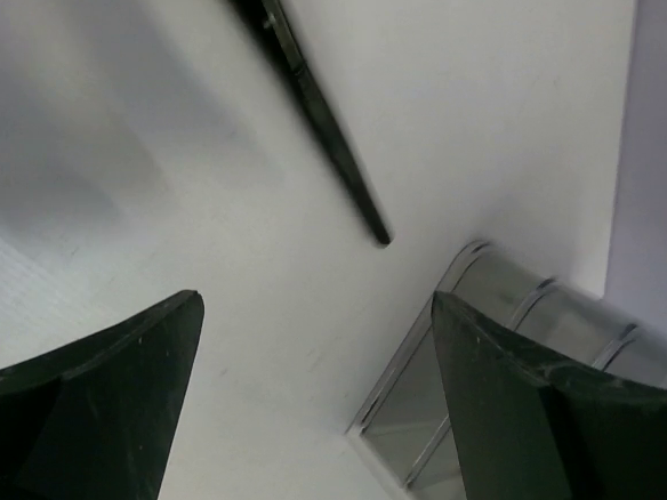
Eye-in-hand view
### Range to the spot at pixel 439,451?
About 28.6 centimetres.

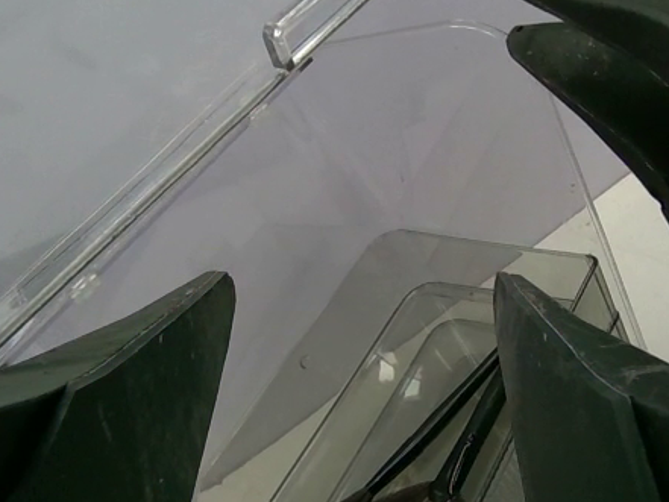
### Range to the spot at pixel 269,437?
About 41.6 centimetres.

